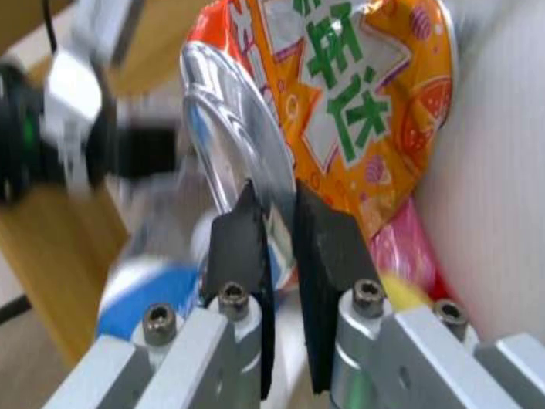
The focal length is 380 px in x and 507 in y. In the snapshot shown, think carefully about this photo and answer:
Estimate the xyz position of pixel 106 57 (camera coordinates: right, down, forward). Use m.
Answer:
(-0.088, -0.059, 0.194)

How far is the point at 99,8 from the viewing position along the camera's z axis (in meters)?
0.19

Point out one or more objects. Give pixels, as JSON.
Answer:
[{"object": "crushed can", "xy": [343, 79]}]

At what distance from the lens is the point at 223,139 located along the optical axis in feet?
0.47

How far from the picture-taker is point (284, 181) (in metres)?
0.14

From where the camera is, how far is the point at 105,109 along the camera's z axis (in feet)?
0.63

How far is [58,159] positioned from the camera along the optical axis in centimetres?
19.4

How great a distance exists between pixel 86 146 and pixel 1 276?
1.24 metres

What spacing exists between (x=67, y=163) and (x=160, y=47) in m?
0.34

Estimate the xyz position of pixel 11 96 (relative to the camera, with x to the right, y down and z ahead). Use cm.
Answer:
(-13.5, -4.2, 18.5)

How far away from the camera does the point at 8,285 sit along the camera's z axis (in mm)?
1153

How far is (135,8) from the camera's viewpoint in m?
0.20

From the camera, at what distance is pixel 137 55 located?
0.50m
